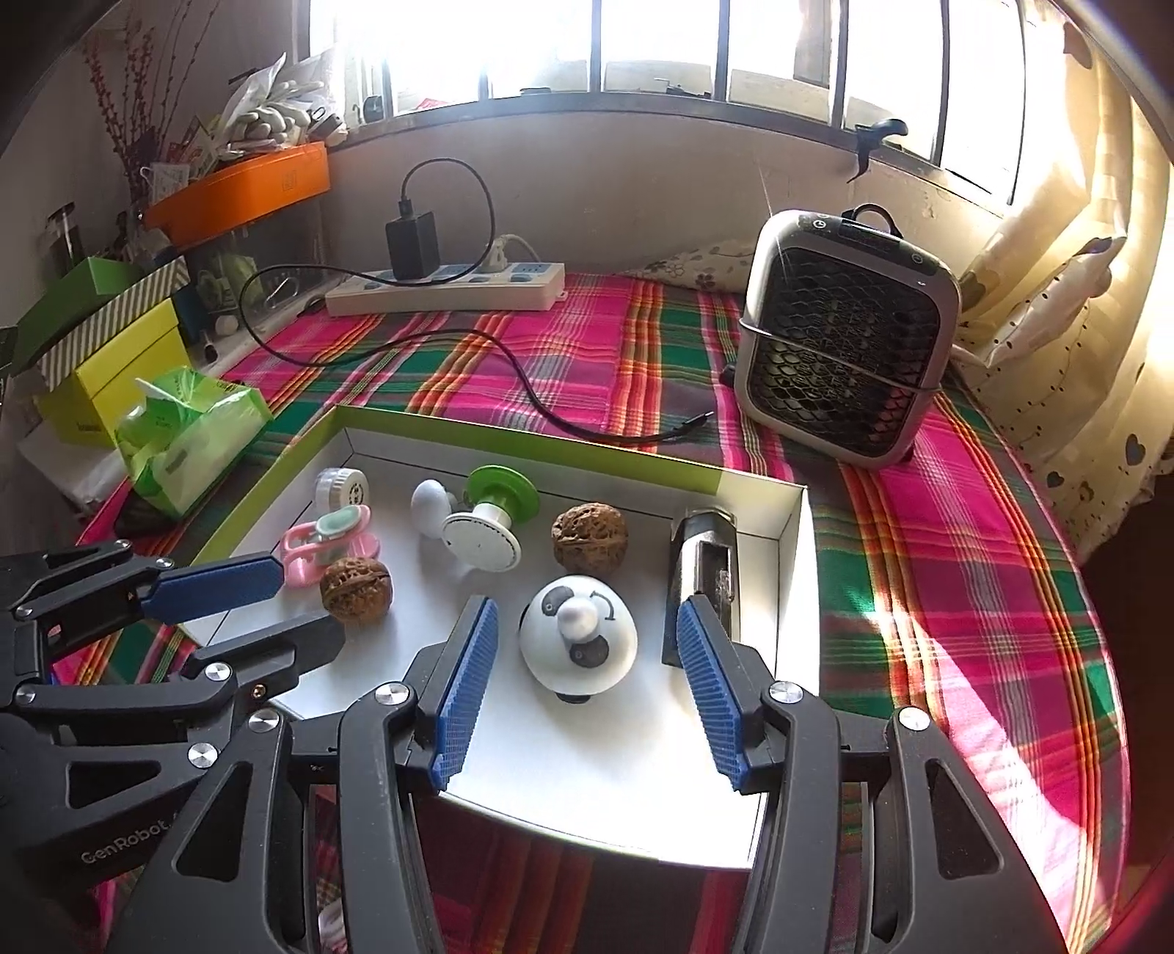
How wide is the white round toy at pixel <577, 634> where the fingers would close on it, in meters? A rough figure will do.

0.04 meters, roughly.

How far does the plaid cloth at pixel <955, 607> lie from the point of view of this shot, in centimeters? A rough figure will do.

The plaid cloth at pixel <955, 607> sits about 17 centimeters away.

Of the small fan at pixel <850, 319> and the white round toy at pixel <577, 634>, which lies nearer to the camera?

The white round toy is nearer the lens.

